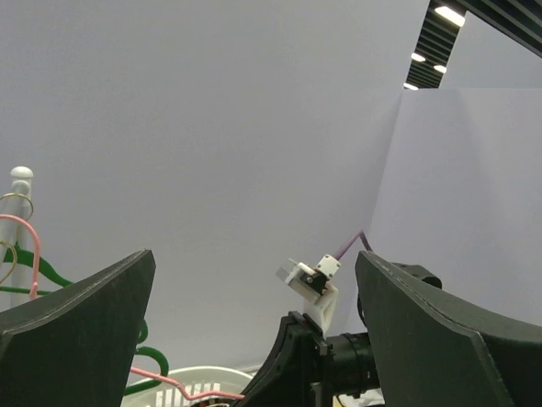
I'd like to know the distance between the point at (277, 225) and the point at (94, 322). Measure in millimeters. about 952 mm
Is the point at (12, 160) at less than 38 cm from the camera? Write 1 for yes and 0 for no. 0
